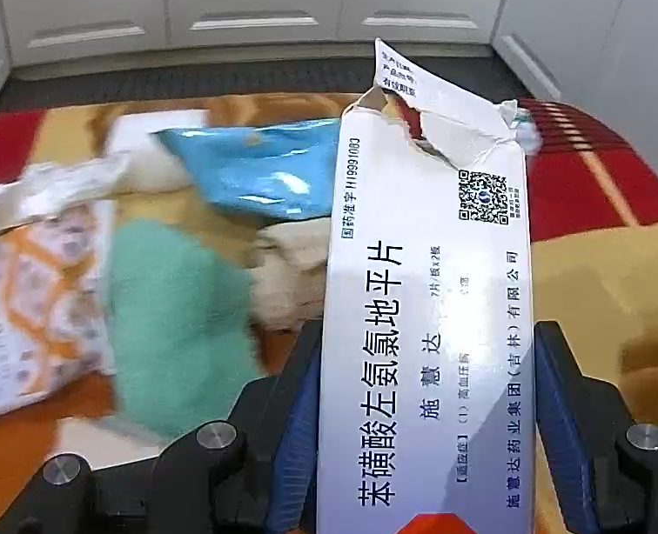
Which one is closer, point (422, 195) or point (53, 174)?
point (422, 195)

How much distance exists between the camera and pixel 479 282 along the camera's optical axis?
10.9 centimetres

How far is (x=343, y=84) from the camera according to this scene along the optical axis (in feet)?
4.340

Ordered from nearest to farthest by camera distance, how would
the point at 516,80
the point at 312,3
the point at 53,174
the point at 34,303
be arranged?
the point at 34,303
the point at 53,174
the point at 312,3
the point at 516,80

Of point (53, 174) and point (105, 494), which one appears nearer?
point (105, 494)

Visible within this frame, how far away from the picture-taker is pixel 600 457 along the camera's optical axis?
0.071 metres

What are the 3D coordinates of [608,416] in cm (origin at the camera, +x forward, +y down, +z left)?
(7.9, 2.6, -4.6)

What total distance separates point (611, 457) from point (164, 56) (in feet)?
4.719

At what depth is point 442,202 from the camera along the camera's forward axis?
11.4 cm

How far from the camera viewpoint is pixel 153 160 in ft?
0.937

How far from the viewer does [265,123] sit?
1.145 feet

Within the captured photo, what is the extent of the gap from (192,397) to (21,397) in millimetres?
89

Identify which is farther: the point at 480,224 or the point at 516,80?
the point at 516,80

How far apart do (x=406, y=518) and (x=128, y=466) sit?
0.052 metres

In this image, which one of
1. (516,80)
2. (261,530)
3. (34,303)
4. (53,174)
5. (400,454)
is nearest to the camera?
(261,530)

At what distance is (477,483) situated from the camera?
97mm

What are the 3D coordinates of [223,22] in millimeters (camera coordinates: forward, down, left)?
(1256, -611, 291)

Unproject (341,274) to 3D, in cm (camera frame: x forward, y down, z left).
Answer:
(10.9, 0.1, -0.3)

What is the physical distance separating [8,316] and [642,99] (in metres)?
1.074

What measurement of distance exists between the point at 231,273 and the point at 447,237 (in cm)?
12.8

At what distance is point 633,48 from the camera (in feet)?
2.886

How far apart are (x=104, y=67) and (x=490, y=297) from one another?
4.703 ft

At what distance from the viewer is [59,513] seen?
66mm
